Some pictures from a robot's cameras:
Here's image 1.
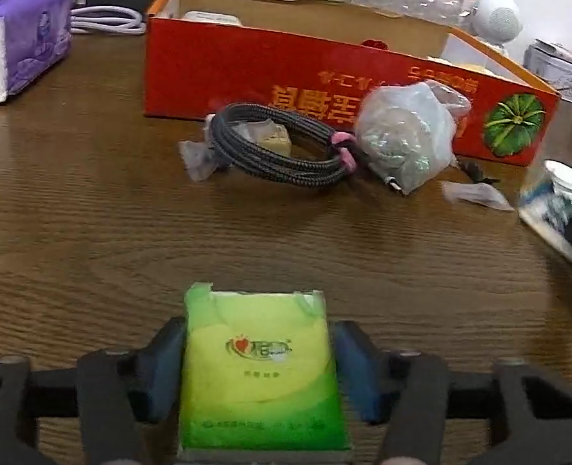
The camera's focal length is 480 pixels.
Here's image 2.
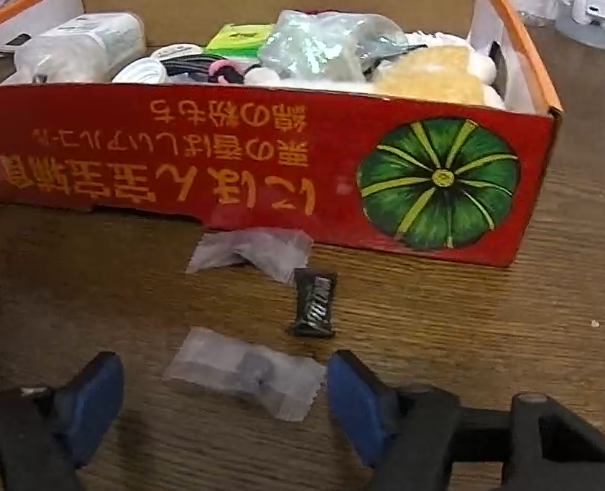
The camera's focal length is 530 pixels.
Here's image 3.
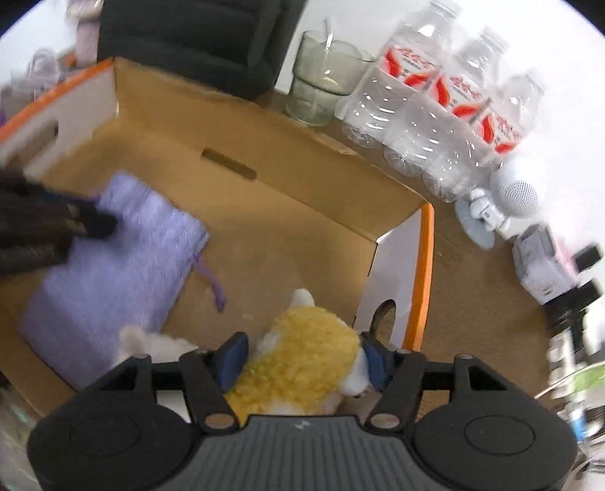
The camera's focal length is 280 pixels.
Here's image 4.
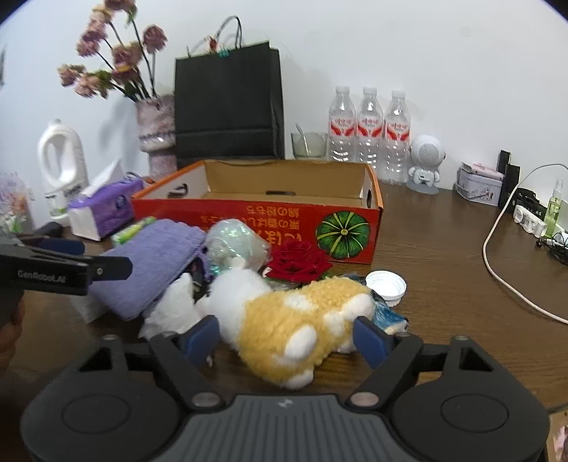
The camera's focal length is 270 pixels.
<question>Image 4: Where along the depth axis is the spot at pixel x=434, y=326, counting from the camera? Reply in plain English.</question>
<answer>Depth: 21.0 cm.</answer>
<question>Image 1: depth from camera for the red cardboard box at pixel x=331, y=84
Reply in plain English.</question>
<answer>Roughly 32.4 cm from the viewpoint.</answer>
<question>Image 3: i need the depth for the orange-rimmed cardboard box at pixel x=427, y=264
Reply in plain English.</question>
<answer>Around 16.0 cm.</answer>
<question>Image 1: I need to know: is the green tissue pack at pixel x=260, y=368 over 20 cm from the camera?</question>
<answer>Nope.</answer>
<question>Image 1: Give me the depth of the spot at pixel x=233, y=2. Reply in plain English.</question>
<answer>Estimated at 48.2 cm.</answer>
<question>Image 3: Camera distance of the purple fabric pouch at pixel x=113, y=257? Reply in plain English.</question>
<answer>Maybe 15.4 cm.</answer>
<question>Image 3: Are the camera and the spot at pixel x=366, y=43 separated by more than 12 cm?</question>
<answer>Yep.</answer>
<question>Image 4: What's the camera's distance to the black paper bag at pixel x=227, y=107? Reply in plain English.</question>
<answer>Roughly 55.4 cm from the viewpoint.</answer>
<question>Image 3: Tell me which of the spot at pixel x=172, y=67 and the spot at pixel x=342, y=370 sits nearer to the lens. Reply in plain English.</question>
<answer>The spot at pixel x=342, y=370 is closest.</answer>
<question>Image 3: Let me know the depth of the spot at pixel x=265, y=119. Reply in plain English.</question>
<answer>Approximately 18.5 cm.</answer>
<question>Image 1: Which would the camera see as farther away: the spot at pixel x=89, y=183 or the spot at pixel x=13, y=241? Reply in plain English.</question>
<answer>The spot at pixel x=89, y=183 is deeper.</answer>
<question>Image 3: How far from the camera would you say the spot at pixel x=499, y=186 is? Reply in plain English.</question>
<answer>The spot at pixel x=499, y=186 sits about 27.3 cm away.</answer>
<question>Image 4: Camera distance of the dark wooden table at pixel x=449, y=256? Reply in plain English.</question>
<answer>Looks like 31.6 cm.</answer>
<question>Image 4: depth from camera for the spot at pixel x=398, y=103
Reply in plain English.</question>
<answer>Depth: 52.6 cm.</answer>
